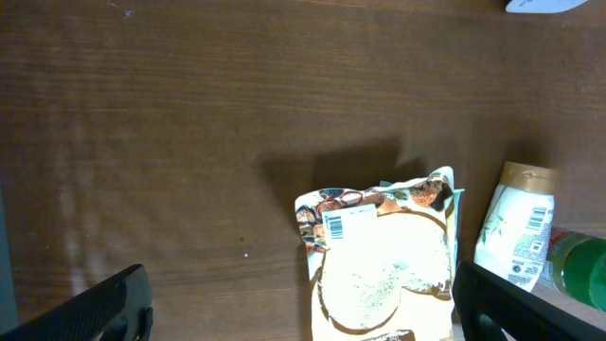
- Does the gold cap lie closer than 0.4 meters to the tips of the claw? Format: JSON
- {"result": true}
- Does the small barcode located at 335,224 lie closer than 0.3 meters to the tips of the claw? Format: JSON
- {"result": true}
